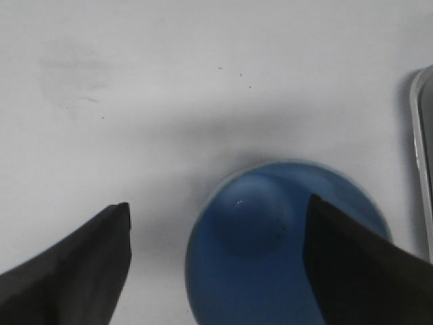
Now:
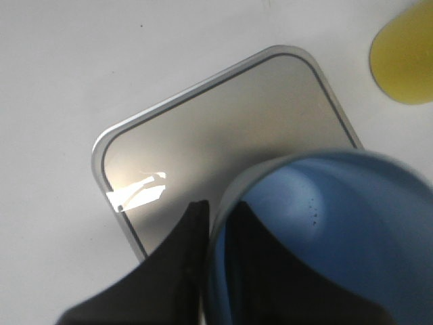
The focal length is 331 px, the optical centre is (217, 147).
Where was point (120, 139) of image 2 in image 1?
out of view
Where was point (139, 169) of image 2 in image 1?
out of view
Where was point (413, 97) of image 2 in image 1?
out of view
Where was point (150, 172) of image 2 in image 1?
out of view
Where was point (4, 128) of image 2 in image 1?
[319, 28]
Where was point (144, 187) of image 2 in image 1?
out of view
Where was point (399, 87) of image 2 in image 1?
out of view
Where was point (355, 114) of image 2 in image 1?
out of view
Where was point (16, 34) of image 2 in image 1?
out of view
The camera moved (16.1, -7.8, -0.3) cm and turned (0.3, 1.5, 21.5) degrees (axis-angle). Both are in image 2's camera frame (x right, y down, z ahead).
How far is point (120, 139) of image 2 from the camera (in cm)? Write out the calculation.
In image 1: out of view, so can't triangulate
Depth by eye ≈ 18.3 cm
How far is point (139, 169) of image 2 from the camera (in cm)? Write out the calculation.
In image 1: out of view, so can't triangulate
Depth by eye ≈ 18.3 cm
